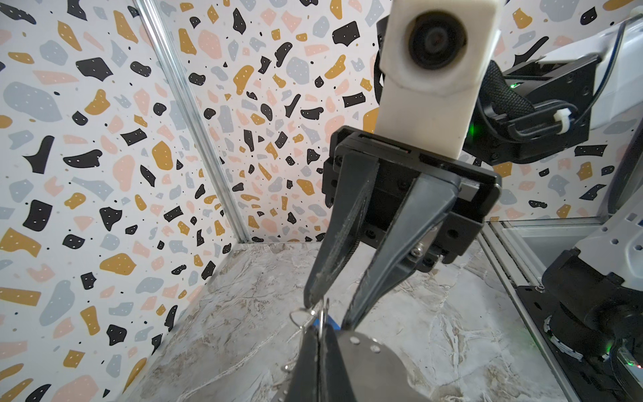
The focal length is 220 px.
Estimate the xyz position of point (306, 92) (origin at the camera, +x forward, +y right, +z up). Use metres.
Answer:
(0.562, -0.027, 0.279)

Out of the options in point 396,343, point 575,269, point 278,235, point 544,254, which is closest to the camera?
point 575,269

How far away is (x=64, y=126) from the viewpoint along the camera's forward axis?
39.6cm

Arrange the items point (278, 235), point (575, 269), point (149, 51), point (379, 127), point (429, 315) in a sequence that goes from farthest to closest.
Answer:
1. point (278, 235)
2. point (149, 51)
3. point (429, 315)
4. point (575, 269)
5. point (379, 127)

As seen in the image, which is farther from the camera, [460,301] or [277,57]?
[277,57]

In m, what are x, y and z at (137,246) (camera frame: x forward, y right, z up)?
(0.497, -0.396, -0.070)

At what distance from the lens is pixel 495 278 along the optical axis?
0.47 metres

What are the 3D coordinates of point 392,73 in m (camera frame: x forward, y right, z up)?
(0.090, 0.030, 0.052)

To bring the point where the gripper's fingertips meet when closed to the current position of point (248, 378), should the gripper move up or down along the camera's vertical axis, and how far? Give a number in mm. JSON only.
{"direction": "down", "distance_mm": 231}

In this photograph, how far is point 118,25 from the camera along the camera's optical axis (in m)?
0.48

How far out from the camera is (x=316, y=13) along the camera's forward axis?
0.48m

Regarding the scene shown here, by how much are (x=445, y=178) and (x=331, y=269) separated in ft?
0.24

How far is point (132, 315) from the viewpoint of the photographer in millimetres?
478

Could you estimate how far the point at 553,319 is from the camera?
353 millimetres

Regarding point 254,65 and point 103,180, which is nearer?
point 103,180

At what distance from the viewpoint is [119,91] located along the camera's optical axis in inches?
18.90

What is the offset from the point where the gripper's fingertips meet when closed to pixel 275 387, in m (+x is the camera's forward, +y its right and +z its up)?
(0.295, -0.070, -0.232)

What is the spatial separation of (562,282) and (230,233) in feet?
2.63

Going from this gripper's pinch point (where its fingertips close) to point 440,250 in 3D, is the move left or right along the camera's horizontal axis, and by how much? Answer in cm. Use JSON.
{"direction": "right", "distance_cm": 7.9}

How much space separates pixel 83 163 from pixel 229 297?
1.292 feet

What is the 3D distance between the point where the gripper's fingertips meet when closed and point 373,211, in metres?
0.09

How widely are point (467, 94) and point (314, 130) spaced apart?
20.98 inches

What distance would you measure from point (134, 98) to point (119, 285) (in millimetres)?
381

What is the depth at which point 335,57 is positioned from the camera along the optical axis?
51.2 centimetres

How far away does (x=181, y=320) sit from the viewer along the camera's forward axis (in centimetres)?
56.1

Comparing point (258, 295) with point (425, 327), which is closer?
point (425, 327)

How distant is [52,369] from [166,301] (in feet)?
0.67
